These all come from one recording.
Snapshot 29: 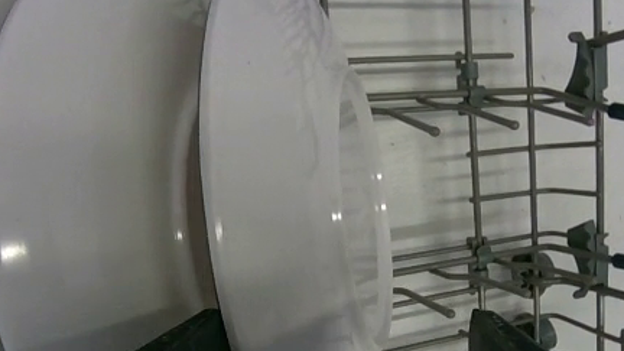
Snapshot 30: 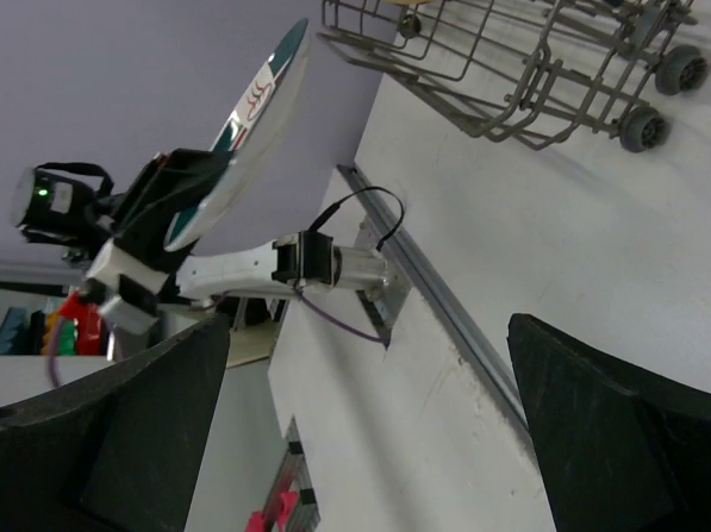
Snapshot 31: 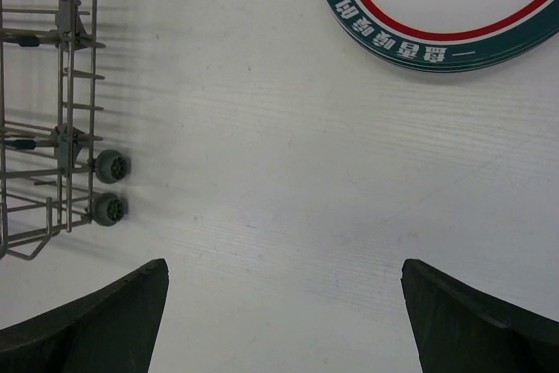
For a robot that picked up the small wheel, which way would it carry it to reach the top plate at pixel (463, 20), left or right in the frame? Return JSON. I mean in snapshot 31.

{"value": "right"}

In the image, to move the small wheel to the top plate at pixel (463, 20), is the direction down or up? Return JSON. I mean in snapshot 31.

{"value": "up"}

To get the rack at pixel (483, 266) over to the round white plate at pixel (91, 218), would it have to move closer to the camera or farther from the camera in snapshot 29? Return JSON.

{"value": "closer"}

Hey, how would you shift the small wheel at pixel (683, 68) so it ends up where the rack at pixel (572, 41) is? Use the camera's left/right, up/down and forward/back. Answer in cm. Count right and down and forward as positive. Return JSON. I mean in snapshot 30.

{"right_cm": -2.7, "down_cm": -7.4, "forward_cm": 12.2}

